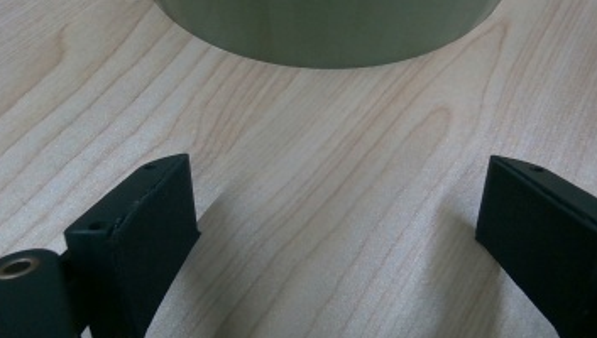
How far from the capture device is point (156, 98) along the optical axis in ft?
0.405

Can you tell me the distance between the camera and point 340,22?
109 millimetres

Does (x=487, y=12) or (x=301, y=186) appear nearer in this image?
(x=301, y=186)

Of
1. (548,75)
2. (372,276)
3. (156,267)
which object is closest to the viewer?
(156,267)

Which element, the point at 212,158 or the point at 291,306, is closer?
the point at 291,306

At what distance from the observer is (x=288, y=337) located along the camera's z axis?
90 mm

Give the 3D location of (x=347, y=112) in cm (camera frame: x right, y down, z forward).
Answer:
(1.6, -1.8, 11.9)

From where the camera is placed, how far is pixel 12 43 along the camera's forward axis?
13.6cm

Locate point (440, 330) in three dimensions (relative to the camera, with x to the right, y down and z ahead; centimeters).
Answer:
(3.5, 4.0, 8.9)

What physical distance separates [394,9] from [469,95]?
0.130ft

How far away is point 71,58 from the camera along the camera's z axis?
5.21 inches

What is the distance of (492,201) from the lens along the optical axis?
0.083 meters

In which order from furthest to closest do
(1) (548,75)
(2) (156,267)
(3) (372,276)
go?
(1) (548,75), (3) (372,276), (2) (156,267)

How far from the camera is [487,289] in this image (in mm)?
93

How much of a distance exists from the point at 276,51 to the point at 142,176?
6.6 cm

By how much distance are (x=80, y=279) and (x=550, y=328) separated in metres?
0.105

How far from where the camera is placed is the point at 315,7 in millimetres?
105

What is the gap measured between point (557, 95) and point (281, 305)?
0.112 m

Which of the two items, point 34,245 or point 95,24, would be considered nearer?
point 34,245

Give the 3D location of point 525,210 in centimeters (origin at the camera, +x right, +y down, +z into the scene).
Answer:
(4.6, 0.8, 7.3)

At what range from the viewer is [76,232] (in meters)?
0.061

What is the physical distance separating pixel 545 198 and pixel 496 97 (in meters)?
0.064
